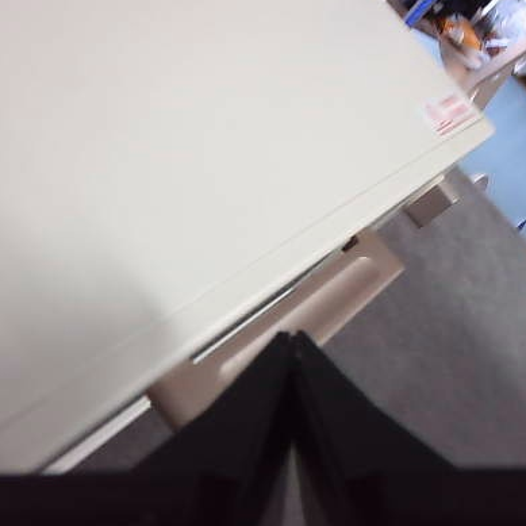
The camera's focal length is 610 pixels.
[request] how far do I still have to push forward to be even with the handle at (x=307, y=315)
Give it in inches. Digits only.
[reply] 4.0
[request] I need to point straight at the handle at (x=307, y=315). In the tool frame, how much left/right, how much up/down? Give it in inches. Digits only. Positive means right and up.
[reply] (0.2, -1.7)
